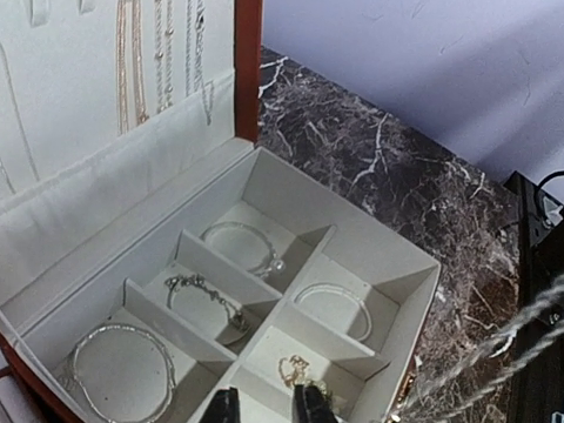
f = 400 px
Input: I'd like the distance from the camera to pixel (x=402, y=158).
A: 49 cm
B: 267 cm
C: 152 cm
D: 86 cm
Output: A
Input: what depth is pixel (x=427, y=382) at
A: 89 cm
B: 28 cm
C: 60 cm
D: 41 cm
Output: B
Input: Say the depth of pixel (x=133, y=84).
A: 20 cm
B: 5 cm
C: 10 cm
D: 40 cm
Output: A
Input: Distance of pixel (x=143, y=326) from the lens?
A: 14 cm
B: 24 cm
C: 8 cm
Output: B
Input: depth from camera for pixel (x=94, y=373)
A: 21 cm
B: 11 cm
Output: A
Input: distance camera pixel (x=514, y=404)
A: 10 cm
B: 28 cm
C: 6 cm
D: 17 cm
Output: B
